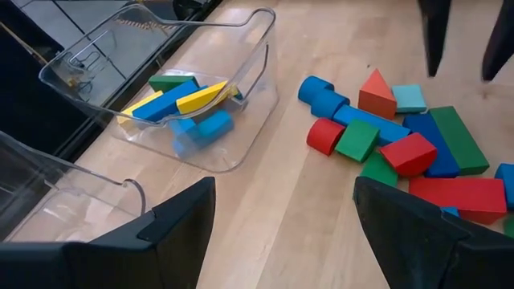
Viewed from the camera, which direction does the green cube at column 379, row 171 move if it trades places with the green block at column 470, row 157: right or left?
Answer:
right
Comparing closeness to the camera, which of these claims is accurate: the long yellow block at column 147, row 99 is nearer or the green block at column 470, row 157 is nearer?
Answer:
the green block is nearer
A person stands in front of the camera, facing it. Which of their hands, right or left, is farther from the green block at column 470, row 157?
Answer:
right
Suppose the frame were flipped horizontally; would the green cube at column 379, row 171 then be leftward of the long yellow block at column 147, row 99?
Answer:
yes
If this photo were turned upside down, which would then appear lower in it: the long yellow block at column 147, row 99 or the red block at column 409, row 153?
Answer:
the long yellow block
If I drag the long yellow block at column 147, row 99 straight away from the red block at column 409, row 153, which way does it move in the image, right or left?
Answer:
left
